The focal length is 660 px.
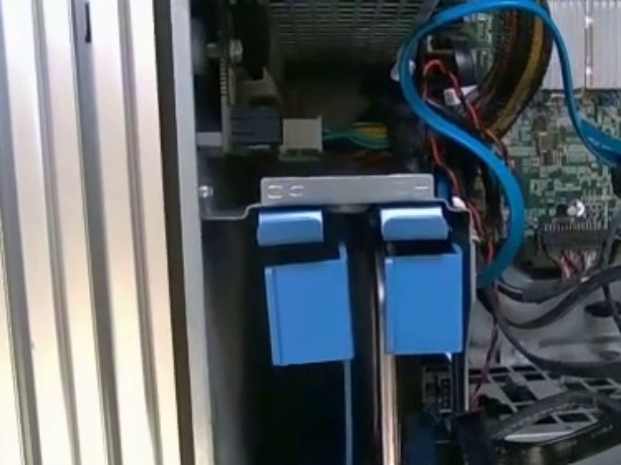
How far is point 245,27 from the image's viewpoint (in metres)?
0.19

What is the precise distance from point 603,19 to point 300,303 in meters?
0.21

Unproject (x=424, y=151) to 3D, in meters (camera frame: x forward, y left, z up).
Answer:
(0.236, -0.042, 0.029)

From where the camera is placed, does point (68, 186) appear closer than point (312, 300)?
No

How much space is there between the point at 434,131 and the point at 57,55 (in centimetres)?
19.7

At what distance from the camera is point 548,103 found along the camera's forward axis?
0.30m

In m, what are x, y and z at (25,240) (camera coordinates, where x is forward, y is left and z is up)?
(0.325, 0.133, -0.004)

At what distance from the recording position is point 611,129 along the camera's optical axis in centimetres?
29.9

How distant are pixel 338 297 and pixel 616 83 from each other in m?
0.20

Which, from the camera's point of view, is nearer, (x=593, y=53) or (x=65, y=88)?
(x=593, y=53)

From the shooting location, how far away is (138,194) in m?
0.32

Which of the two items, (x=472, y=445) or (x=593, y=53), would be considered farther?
(x=593, y=53)

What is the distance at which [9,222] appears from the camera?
324 millimetres

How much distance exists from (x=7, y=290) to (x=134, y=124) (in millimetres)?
99

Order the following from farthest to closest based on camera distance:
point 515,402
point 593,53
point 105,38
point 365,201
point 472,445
point 105,38 > point 593,53 > point 515,402 > point 365,201 > point 472,445

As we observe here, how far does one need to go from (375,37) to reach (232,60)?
0.237 feet

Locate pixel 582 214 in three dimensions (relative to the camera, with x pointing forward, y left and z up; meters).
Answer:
(0.302, -0.130, 0.009)

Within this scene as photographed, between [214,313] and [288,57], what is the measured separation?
0.14 meters

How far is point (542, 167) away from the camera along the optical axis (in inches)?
11.84

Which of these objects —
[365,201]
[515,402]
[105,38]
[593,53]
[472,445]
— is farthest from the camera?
[105,38]

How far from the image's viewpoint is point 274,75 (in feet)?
0.74

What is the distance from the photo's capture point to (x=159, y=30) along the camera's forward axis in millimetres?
155

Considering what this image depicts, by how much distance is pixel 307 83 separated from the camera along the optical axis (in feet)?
0.97
